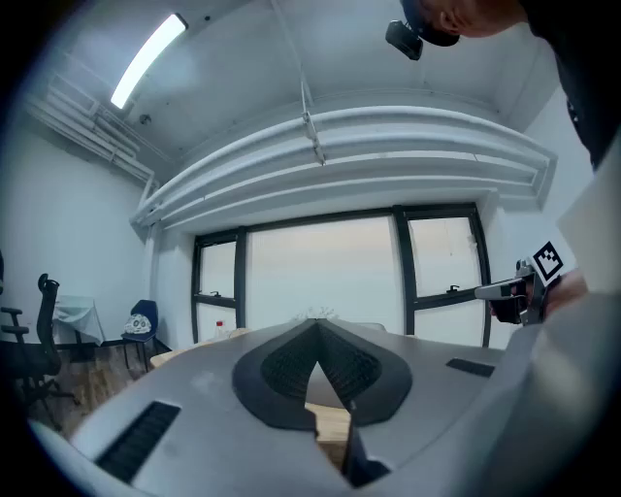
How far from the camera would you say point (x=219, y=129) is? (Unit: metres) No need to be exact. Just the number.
1.5
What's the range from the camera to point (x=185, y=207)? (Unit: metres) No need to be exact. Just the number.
1.4
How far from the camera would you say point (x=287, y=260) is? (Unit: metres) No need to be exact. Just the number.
1.4
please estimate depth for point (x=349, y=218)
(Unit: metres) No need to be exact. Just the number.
1.3
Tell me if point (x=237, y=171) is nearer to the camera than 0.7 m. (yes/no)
no
